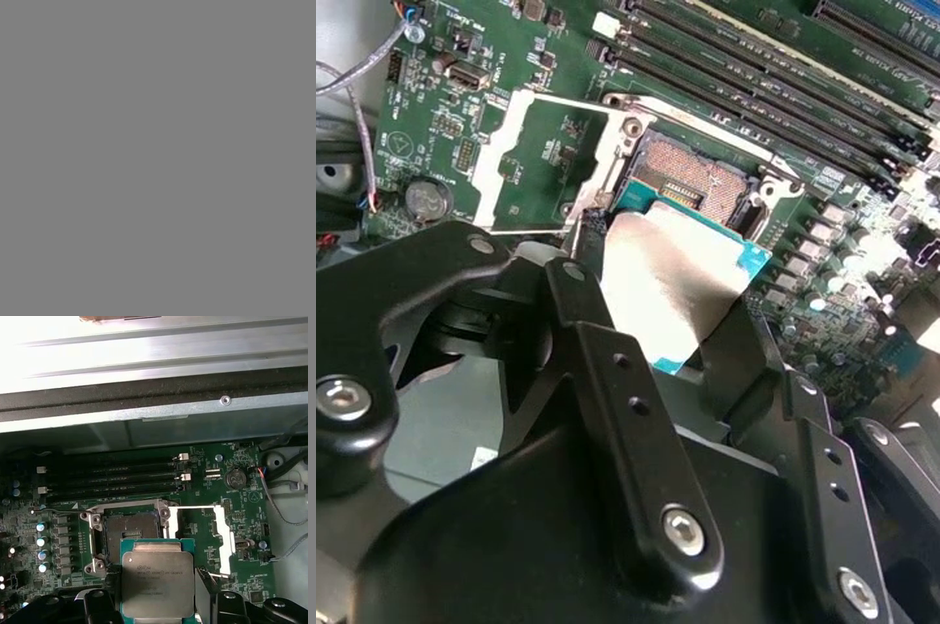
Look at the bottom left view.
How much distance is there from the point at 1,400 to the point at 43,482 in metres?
0.148

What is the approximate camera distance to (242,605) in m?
0.101

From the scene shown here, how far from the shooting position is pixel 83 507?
261 mm

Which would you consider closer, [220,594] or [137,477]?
[220,594]

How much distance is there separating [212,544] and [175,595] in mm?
131

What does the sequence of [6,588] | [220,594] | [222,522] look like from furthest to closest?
[6,588]
[222,522]
[220,594]

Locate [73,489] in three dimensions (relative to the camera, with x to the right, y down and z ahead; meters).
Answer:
(-0.085, 0.021, 0.260)

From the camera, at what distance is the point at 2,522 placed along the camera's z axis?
25.5 cm

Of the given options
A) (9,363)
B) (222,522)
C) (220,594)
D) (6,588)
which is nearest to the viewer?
(220,594)

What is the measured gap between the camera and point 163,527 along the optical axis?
25.9 cm

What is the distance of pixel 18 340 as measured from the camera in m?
0.286

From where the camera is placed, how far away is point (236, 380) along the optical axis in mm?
122

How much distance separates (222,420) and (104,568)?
0.590ft

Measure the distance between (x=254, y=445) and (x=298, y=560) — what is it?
136mm

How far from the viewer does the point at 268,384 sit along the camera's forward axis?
0.406 feet

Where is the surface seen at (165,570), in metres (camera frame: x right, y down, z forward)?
(0.006, 0.058, 0.145)

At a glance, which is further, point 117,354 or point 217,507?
point 117,354

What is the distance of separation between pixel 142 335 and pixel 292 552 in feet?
0.979

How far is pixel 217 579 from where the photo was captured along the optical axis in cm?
26.2

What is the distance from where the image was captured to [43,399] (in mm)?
118

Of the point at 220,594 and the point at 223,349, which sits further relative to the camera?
the point at 223,349

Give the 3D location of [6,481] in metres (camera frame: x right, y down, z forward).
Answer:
(-0.156, 0.012, 0.259)

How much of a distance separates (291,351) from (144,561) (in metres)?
0.300
